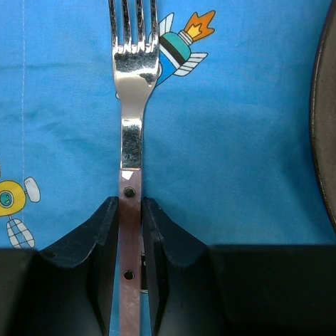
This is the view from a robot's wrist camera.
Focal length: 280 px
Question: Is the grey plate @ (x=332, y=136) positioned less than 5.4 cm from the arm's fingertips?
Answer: no

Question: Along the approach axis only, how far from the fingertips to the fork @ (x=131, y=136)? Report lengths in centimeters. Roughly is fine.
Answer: Approx. 2 cm.

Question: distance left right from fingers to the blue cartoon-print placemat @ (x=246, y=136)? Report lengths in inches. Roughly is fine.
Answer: Something like 2 in right.

